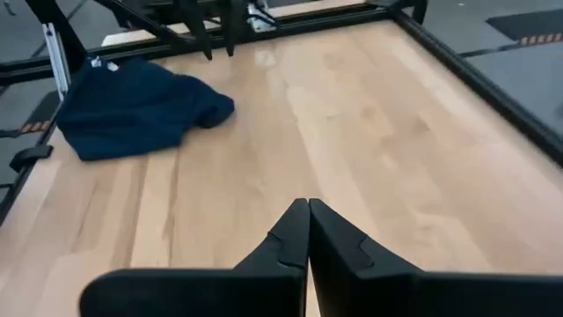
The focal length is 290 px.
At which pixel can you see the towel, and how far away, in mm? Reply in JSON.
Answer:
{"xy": [132, 105], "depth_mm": 479}

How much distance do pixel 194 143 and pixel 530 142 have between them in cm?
48.2

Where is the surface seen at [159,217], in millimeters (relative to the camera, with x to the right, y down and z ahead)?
(-156, 73, 358)

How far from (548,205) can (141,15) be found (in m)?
0.74

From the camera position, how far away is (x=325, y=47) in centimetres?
61.3

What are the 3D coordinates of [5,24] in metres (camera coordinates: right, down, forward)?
(-2.914, -1.417, 2.977)

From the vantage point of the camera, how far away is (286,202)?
35.8 centimetres

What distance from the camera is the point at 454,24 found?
2.43 meters

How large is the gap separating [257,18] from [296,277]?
722mm

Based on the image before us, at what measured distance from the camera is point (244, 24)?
2.128ft

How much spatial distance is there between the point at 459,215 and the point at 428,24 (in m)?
2.70

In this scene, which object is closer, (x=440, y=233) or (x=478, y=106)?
(x=440, y=233)

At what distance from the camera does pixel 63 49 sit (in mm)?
573

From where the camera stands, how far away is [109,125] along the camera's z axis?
1.493 feet

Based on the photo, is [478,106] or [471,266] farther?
[478,106]

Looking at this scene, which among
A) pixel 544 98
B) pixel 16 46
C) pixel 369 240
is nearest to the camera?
pixel 369 240

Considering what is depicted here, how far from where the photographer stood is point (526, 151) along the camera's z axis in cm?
37.8

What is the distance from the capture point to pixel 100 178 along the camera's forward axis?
0.41m
